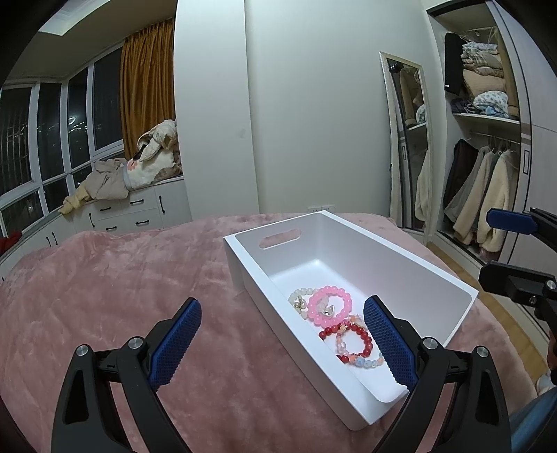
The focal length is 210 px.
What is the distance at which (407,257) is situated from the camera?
0.223m

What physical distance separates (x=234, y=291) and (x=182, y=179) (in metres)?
1.226

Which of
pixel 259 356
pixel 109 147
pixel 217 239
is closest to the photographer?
pixel 259 356

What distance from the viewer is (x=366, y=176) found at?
4.036 feet

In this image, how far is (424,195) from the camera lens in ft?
5.148

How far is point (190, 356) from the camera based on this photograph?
0.763 feet

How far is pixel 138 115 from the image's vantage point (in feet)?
4.474

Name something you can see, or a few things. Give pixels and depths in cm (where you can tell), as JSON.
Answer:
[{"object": "red bead bracelet", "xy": [362, 340]}, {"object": "white bead bracelet", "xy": [298, 294]}, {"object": "open wardrobe", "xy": [487, 139]}, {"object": "pink bead bracelet", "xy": [331, 305]}, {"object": "white bin", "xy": [411, 265], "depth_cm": 21.9}, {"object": "pink blanket", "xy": [122, 286], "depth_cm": 34.9}]

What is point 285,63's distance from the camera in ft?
2.863

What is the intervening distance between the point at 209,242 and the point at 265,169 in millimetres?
788

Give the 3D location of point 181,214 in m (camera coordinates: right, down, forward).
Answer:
(-0.709, -0.189, 1.407)

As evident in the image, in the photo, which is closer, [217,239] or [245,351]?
[245,351]

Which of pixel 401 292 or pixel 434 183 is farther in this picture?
pixel 434 183

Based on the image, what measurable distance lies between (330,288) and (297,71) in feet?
3.813

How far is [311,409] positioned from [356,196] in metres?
1.296

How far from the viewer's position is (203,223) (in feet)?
1.898

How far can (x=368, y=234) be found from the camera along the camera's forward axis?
0.280 metres

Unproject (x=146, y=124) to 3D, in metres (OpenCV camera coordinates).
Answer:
(-1.191, -1.031, 1.418)
